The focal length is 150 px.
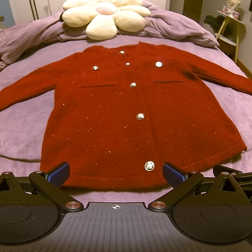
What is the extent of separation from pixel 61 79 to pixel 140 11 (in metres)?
0.65

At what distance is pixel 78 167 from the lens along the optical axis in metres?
0.25

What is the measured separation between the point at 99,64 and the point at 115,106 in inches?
8.69

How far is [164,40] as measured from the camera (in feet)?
2.12

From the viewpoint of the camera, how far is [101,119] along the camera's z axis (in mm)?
316

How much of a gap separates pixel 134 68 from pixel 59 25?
0.59m

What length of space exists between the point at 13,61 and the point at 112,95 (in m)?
0.70

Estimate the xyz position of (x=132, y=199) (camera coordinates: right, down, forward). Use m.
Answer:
(0.013, 0.133, 0.241)

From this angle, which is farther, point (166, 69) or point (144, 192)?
point (166, 69)

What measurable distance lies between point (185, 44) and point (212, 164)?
63.1 centimetres

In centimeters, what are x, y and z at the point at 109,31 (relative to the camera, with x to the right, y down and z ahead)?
(-7.5, -49.0, 63.7)

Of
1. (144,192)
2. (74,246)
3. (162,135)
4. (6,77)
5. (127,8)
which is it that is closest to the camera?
(74,246)

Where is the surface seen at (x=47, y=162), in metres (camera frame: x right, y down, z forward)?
(-0.162, 0.075, 0.265)

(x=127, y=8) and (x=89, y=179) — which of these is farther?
(x=127, y=8)

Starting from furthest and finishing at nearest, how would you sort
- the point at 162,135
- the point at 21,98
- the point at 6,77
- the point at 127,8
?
the point at 127,8, the point at 6,77, the point at 21,98, the point at 162,135

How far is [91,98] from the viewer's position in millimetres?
352

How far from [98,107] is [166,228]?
31.4 cm

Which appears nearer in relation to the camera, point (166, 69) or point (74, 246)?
point (74, 246)

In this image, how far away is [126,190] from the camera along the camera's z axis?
250mm

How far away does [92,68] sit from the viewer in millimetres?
459

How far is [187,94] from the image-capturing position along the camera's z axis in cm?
37.2

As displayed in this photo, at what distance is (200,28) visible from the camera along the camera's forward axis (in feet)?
1.94

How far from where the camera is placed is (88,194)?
244 millimetres
